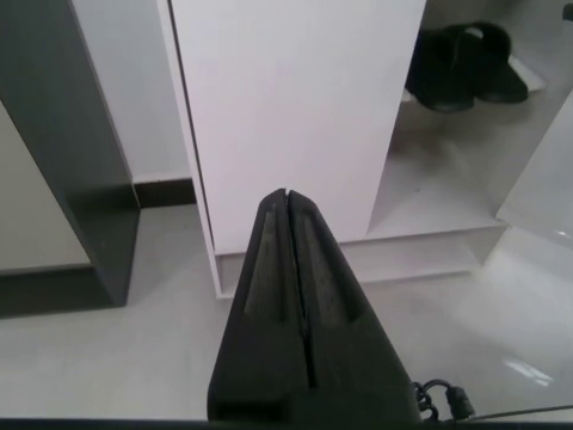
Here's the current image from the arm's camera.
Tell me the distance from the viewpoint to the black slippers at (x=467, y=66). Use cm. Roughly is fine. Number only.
52
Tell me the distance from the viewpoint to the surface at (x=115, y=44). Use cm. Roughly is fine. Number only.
58
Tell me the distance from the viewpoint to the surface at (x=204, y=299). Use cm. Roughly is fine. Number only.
66
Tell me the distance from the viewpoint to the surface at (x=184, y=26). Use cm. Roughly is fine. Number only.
35
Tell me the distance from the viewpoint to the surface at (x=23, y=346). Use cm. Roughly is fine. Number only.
59
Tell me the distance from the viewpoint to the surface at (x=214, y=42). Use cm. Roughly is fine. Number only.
36
